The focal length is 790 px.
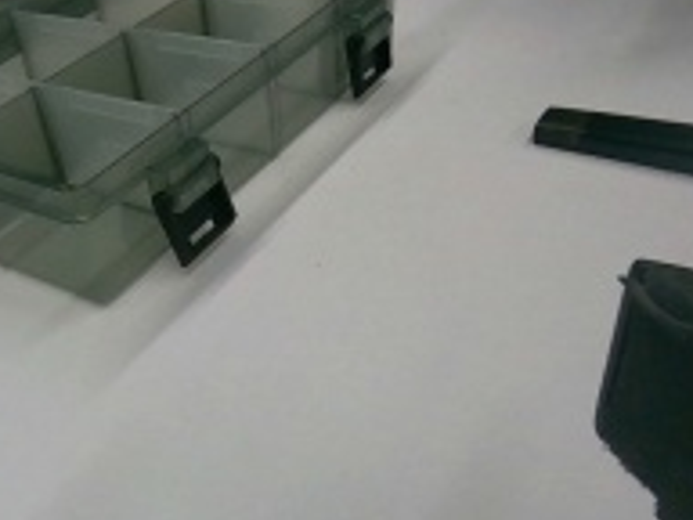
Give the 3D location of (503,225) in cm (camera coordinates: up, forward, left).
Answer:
(1.0, 25.3, -4.6)

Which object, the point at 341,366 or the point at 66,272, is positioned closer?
the point at 341,366

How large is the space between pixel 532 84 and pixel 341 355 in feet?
0.554

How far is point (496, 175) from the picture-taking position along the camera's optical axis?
0.905ft

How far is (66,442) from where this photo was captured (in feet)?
0.603

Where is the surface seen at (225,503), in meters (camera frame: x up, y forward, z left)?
(-0.054, 0.170, 0.027)

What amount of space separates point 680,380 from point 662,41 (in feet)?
0.992

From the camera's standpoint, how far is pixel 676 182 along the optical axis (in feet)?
0.881

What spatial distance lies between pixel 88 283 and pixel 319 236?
0.242 ft

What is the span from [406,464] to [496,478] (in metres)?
0.019

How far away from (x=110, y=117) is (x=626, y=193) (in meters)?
0.163

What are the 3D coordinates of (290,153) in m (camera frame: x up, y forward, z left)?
(0.039, 0.294, 0.022)

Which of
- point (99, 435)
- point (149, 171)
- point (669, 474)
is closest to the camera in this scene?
point (669, 474)

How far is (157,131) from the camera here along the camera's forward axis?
0.221 m

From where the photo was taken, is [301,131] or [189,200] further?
[301,131]

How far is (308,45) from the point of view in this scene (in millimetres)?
285

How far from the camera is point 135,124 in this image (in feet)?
0.777

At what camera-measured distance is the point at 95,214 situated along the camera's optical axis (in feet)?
0.672

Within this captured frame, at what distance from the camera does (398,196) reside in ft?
0.877

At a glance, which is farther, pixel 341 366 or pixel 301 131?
pixel 301 131

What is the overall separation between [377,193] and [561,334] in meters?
0.084

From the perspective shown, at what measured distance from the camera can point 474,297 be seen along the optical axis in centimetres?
22.6

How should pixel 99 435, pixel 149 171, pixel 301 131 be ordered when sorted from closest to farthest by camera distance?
pixel 99 435, pixel 149 171, pixel 301 131
